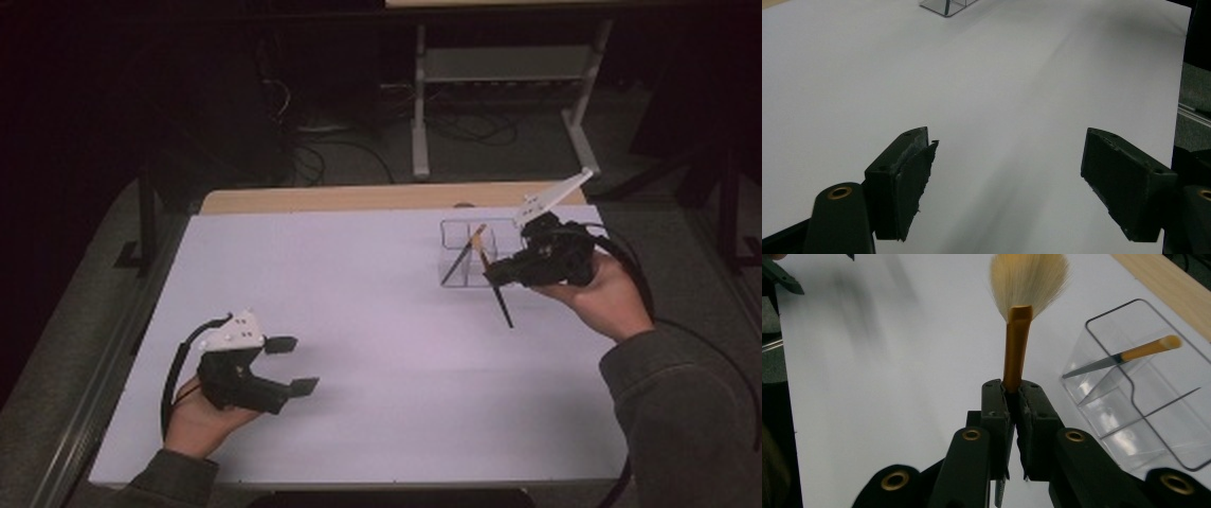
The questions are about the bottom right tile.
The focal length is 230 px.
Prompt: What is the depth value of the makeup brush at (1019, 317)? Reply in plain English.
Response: The makeup brush at (1019, 317) is at a depth of 8 centimeters.

